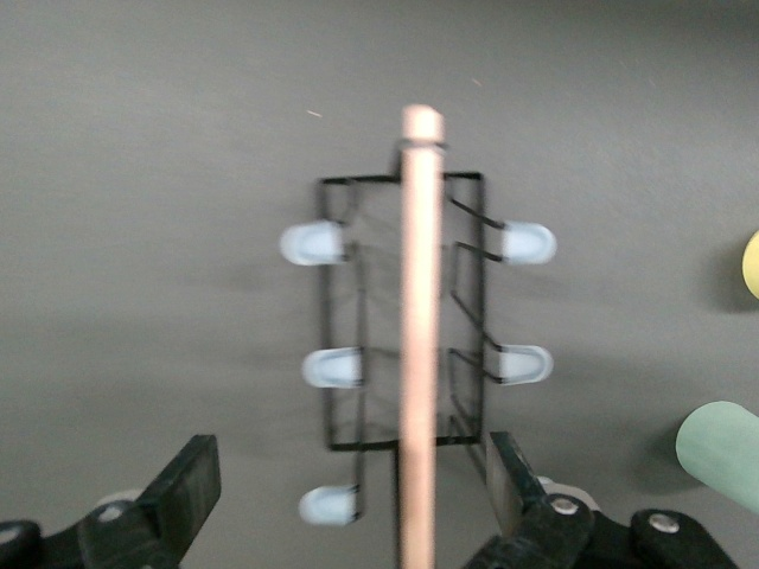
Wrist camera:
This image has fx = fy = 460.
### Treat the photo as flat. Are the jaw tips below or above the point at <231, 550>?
Above

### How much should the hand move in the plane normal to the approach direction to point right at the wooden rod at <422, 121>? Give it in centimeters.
Right: 2.8 centimeters / up: 13.3 centimeters

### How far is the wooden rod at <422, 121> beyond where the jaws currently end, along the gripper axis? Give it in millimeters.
51 millimeters

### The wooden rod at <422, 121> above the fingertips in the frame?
Yes

